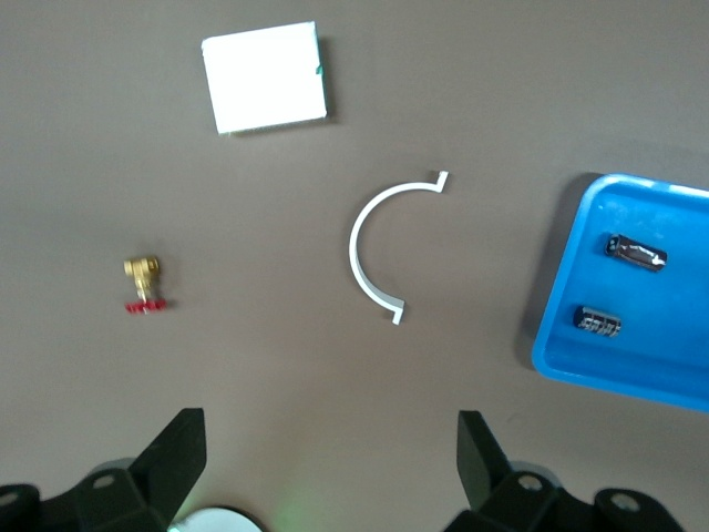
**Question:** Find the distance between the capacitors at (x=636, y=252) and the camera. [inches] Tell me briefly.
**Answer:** Somewhere near 19.8 inches.

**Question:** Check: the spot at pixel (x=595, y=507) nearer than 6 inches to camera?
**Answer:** Yes

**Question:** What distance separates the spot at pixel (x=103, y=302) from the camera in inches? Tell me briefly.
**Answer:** 23.8 inches, roughly.

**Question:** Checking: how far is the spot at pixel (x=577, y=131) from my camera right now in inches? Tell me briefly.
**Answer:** I'd say 19.8 inches.

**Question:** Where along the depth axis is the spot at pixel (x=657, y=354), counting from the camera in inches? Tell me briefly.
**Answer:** 22.0 inches or so.

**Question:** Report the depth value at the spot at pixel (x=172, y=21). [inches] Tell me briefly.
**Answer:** Estimated at 20.0 inches.

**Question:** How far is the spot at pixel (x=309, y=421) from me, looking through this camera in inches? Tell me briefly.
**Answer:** It's roughly 24.7 inches from the lens.

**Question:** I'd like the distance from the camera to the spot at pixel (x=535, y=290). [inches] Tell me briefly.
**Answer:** Roughly 21.8 inches from the viewpoint.

